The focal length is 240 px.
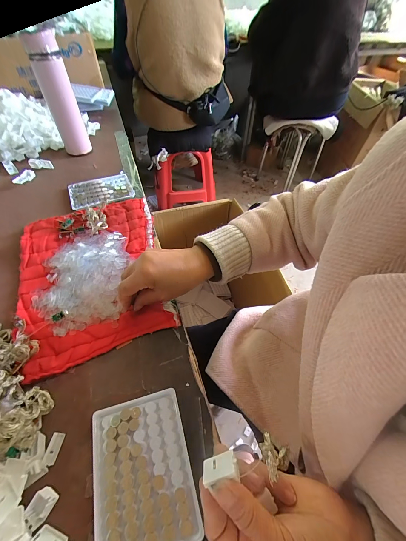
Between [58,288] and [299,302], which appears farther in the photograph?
[299,302]

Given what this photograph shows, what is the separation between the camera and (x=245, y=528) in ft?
0.542

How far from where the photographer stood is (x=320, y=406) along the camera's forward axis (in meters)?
0.195

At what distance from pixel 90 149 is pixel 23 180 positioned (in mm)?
188

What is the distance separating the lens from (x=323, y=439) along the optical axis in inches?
7.69

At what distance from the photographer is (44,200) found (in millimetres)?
522

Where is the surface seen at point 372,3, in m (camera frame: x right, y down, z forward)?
(1.058, -1.669, 1.498)

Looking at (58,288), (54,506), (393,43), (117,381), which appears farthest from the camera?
(393,43)

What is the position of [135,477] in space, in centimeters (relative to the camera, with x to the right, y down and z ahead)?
(-6.8, 20.8, 24.0)

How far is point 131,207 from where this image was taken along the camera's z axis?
49.2 cm

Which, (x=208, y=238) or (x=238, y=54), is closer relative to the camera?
(x=208, y=238)

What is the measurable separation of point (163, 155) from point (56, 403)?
3.871ft

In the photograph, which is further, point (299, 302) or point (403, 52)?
point (403, 52)

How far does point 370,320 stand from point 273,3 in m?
1.754

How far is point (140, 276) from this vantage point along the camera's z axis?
28.8 cm

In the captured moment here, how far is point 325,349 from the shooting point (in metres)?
0.201

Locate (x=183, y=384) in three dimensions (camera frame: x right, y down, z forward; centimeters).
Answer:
(-2.4, 14.2, 29.9)

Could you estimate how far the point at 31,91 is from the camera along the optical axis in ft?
2.617

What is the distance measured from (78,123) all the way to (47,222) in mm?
313

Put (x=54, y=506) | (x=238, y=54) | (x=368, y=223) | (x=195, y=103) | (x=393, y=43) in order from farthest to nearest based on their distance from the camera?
(x=393, y=43), (x=238, y=54), (x=195, y=103), (x=54, y=506), (x=368, y=223)

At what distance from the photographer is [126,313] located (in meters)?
0.348

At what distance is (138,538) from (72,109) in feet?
2.519

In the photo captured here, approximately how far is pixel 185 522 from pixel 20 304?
1.106ft
